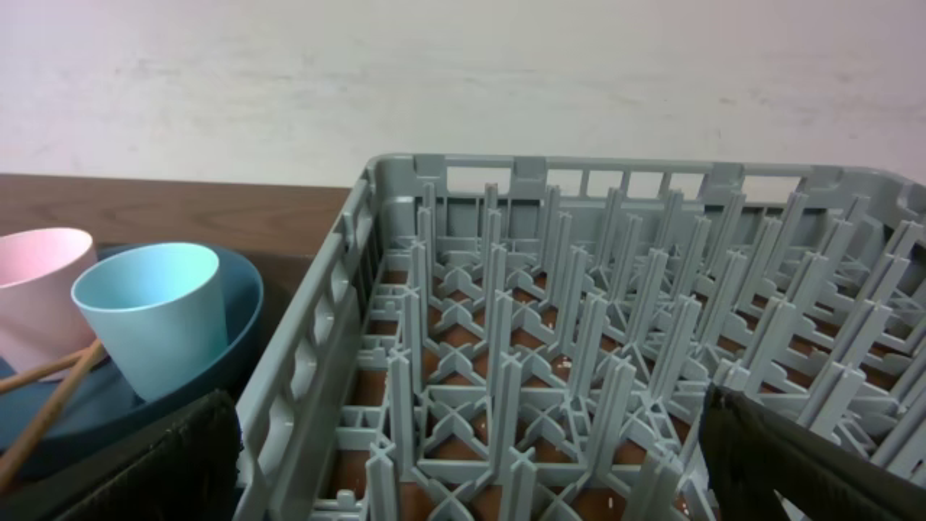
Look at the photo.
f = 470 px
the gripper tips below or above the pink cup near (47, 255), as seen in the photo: below
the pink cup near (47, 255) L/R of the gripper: left
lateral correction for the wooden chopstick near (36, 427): left
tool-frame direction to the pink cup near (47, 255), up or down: down
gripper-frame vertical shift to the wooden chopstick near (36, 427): down 9.3 cm
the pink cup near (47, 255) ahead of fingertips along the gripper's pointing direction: 20.8 cm
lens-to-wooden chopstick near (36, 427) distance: 22.0 cm
